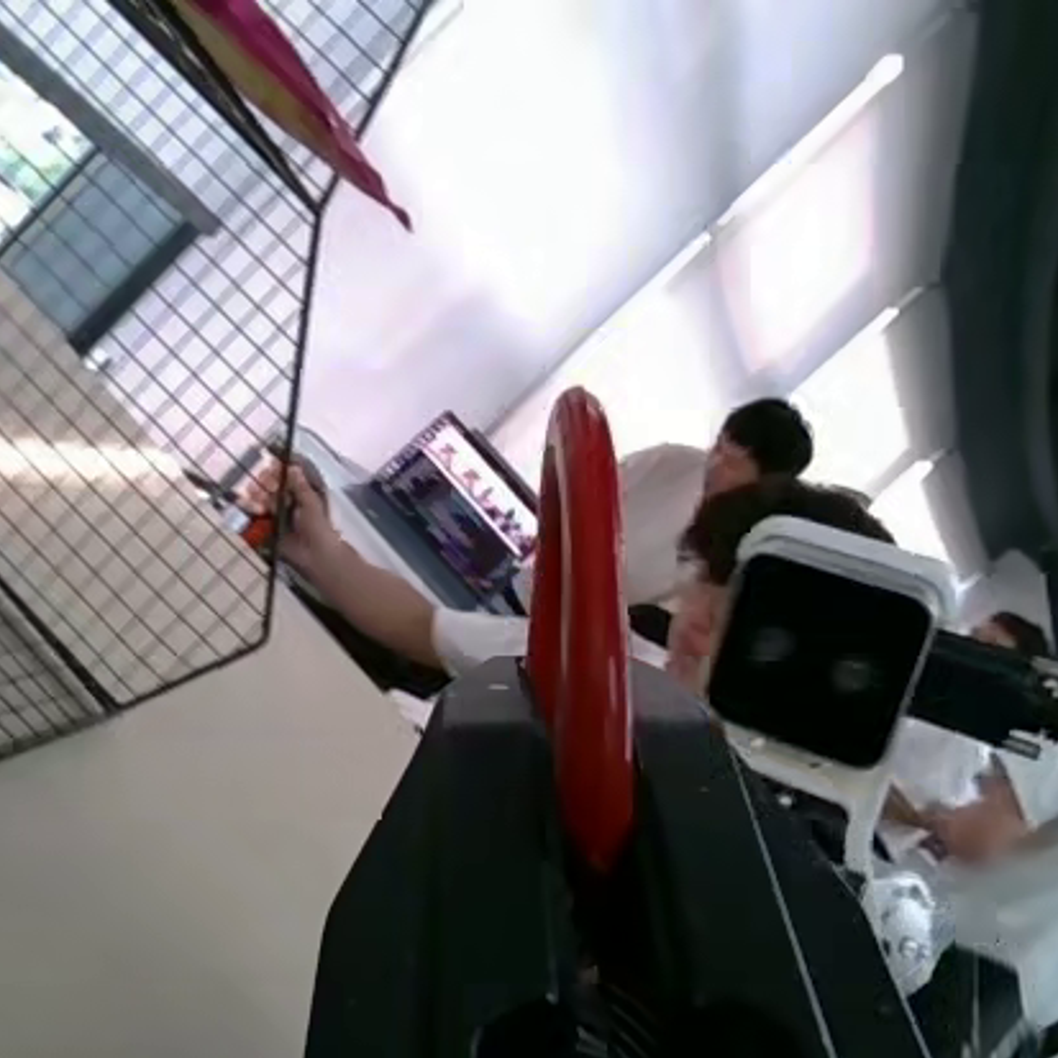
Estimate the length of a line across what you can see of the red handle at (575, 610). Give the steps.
Physical span ~ 3.4 cm
Opposite edges: (565, 393), (587, 859)
Span in the image = sqrt((587 - 565)**2 + (859 - 393)**2) = 467 px
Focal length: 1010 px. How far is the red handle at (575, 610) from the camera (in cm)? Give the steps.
Depth = focal length * physical span / span in the image = 1010 * 3.4 / 467 = 7.4 cm
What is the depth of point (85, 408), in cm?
67.2
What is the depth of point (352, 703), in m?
0.637
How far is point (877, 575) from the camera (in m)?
0.199
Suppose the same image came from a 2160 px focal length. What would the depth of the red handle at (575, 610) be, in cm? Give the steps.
Depth = focal length * physical span / span in the image = 2160 * 3.4 / 467 = 15.7 cm
